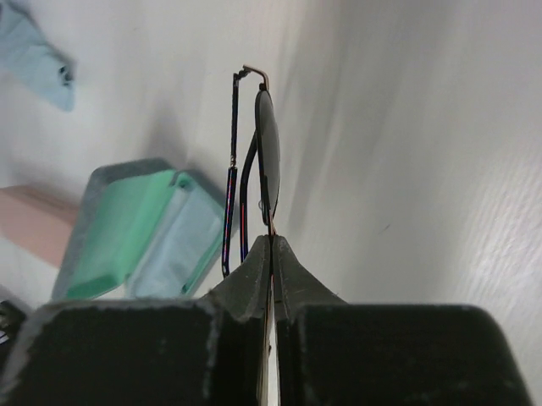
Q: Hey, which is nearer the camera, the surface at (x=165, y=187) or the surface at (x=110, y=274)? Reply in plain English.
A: The surface at (x=165, y=187) is closer.
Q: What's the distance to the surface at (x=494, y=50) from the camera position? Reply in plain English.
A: 16.6cm or so.
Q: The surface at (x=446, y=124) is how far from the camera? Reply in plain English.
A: 18.4cm, roughly.
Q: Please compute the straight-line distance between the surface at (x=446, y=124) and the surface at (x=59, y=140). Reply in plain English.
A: roughly 38.3cm
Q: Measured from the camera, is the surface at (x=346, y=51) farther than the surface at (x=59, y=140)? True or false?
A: false
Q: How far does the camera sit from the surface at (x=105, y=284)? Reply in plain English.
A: It's about 32.8cm away.
